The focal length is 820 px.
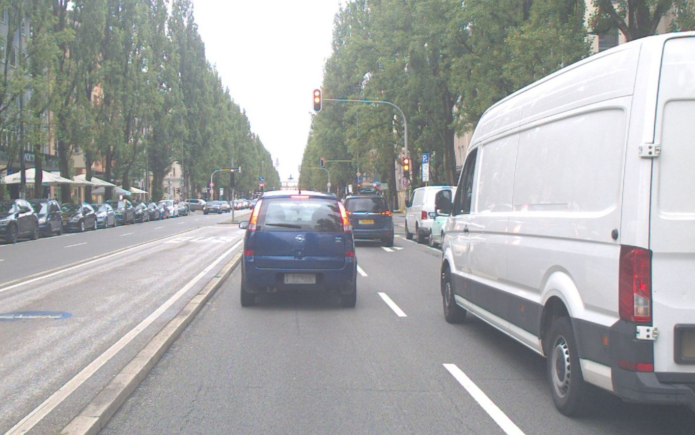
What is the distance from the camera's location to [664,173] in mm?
4969

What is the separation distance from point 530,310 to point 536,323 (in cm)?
18

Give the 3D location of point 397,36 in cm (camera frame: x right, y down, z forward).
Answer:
(307, -1067, 5099)

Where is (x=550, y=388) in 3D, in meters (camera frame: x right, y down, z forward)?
(1.61, 1.30, 6.66)

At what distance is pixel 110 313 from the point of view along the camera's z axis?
9.92 m

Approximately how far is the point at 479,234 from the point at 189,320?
353 cm

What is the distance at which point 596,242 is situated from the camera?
18.1ft

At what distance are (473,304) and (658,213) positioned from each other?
4.41m

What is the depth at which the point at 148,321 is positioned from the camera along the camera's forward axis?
9345 millimetres

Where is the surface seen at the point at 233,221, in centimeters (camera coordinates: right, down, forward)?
(-703, 21, 5059)

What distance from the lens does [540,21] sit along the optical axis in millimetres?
24389

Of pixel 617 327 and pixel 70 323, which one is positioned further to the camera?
pixel 70 323

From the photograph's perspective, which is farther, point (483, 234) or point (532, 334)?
point (483, 234)

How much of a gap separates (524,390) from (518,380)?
1.06 feet

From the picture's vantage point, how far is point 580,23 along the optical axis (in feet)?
81.5

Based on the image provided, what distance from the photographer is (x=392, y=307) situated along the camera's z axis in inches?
456

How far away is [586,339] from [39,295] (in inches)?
341

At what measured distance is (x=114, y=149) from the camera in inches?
2886

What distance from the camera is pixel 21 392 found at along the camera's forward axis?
591 centimetres

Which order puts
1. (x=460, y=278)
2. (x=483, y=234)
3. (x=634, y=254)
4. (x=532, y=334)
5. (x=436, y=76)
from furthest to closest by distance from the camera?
(x=436, y=76), (x=460, y=278), (x=483, y=234), (x=532, y=334), (x=634, y=254)

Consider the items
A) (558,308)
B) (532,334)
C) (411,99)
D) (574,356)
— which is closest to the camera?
(574,356)

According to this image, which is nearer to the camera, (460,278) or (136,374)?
(136,374)

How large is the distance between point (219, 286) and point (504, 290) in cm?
680
